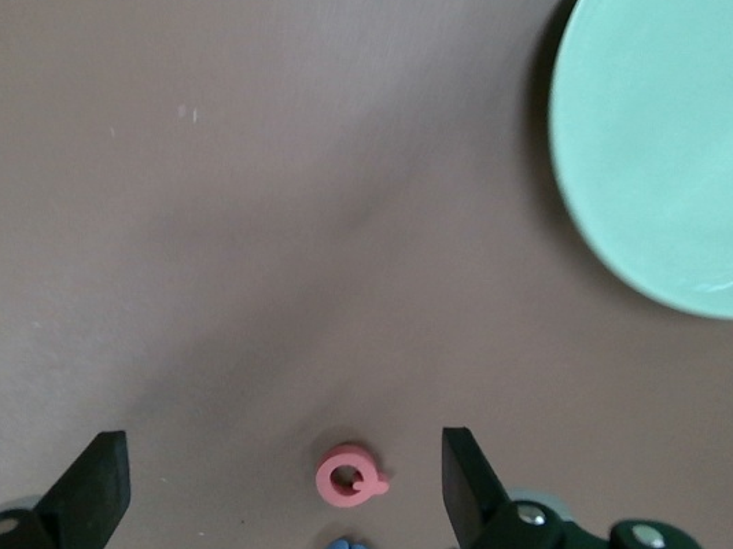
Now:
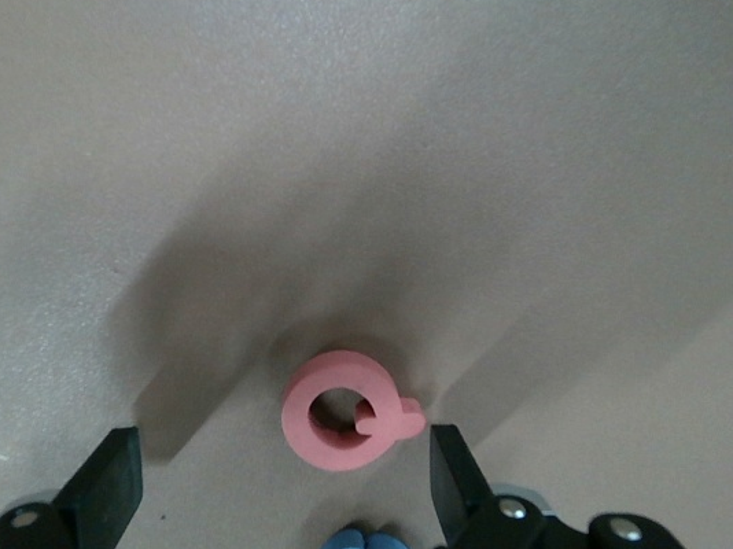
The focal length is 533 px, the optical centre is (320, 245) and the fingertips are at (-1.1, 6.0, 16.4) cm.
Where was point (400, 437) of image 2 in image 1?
[375, 493]
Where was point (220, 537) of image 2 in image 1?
[270, 537]
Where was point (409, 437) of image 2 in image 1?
[380, 493]
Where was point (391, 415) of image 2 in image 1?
[372, 481]
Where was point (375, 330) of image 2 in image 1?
[368, 436]
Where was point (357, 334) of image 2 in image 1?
[358, 437]
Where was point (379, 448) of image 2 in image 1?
[363, 497]
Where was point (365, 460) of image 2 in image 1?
[356, 503]
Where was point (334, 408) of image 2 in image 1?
[342, 474]
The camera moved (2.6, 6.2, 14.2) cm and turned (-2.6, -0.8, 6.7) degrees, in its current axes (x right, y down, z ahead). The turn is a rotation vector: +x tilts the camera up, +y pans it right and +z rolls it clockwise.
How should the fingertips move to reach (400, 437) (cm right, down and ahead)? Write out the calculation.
Same point in image 1: (375, 493)
Lens distortion: small, but the parallax is too slight for a reliable depth
Estimated depth ≈ 14.6 cm
Right of the camera = (x − centre x) × depth / focal length = (400 − 320) × 14.6 / 533 = 2.2 cm
Down from the camera = (y − centre y) × depth / focal length = (437 − 245) × 14.6 / 533 = 5.3 cm
Offset = (right, down, depth) − fingertips = (2.2, 5.3, 14.6) − (-1.1, 6.0, 16.4) = (3.3, -0.7, -1.8) cm
If I closed now, would that point be between the fingertips? maybe
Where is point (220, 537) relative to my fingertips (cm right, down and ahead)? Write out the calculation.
Same point in image 1: (270, 537)
Lens distortion: small
Corrected for the turn = (270, 537) rotated by (2.6, 0.8, -6.7) degrees = (311, 509)
Shift in x = 311 − 220 = 91 px
Pixels from centre = 311 − 320 = -9 px
Depth = (focal length × move right − pixels from centre × move ahead) / shift = (533 × 2.6 − (-9) × 14.2) / 91 = (1385.8 − (-127.8)) / 91 = 1513.6 / 91 = 16.6 cm
Right of the camera ≈ -3.2 cm
Down from the camera ≈ 9.2 cm
Offset = (right, down, depth) − fingertips = (-3.2, 9.2, 16.6) − (-1.1, 6.0, 16.4) = (-2.1, 3.2, 0.2) cm
If I closed now, would that point be between the fingertips? no
